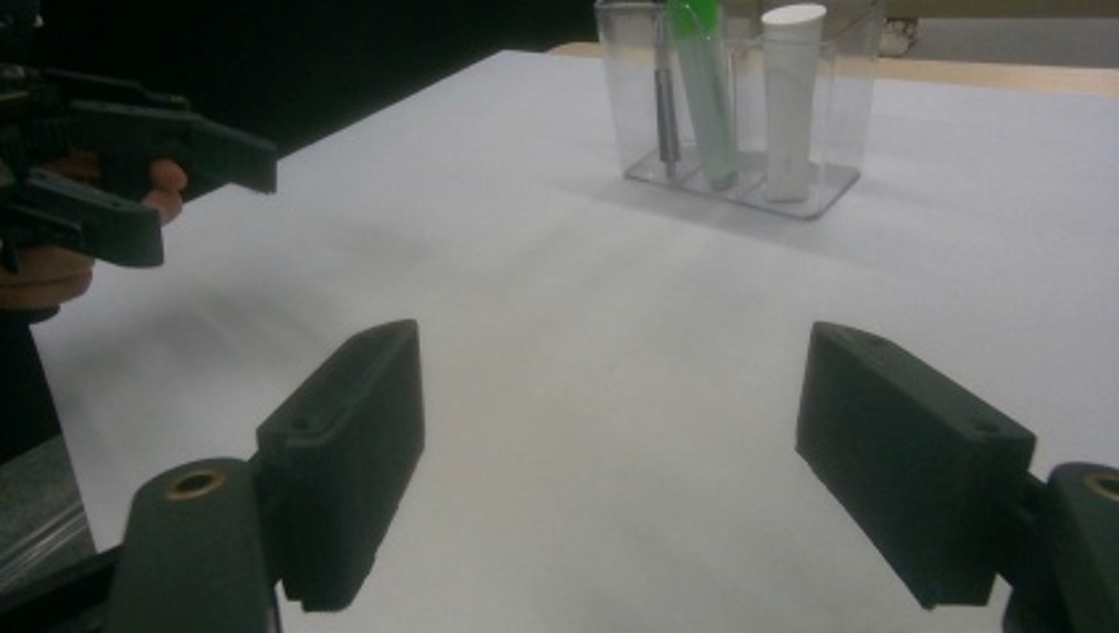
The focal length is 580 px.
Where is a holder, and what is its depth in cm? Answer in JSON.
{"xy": [740, 83], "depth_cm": 26.8}
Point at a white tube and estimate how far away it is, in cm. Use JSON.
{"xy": [790, 125], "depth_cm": 26.3}
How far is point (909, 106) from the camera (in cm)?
35.9
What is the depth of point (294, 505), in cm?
6.4
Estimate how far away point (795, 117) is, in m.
0.259
